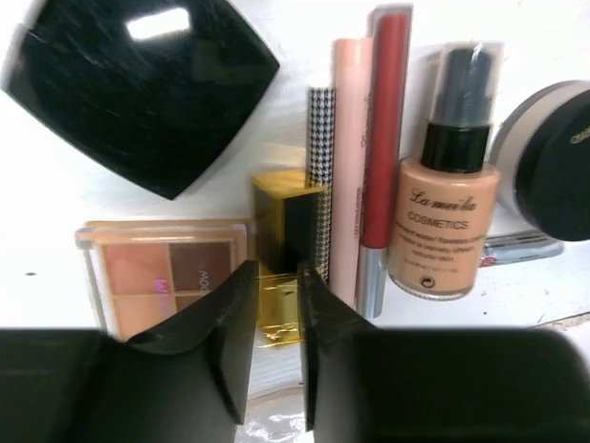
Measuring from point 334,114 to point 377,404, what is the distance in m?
0.125

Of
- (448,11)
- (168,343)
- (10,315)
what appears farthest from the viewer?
(10,315)

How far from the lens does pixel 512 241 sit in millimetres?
183

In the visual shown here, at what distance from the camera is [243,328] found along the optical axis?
0.123 m

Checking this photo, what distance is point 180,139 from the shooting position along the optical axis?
0.126 metres

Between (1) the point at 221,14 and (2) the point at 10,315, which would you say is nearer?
(1) the point at 221,14

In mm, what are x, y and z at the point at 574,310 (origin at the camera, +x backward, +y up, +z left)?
(-216, -51, -162)

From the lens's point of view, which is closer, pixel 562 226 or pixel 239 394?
pixel 239 394

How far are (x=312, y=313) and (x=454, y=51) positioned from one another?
0.100m

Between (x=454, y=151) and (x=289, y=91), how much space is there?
6.4 centimetres

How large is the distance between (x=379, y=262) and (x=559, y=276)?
4.37 inches

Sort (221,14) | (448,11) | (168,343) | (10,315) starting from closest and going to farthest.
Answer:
(168,343) < (221,14) < (448,11) < (10,315)

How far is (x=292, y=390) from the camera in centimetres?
21.4

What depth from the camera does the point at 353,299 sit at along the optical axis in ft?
0.593

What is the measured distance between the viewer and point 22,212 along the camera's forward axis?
149 millimetres

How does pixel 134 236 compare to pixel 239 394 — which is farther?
pixel 134 236

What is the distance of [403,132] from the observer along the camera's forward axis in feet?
0.511

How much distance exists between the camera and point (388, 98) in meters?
0.140

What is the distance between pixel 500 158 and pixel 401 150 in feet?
0.140

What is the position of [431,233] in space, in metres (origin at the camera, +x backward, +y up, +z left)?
(-0.143, -0.005, -0.052)

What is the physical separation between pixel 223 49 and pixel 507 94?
0.380 feet

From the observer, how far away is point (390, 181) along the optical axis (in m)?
0.153

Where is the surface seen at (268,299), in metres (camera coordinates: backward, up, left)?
(-0.158, -0.033, 0.011)
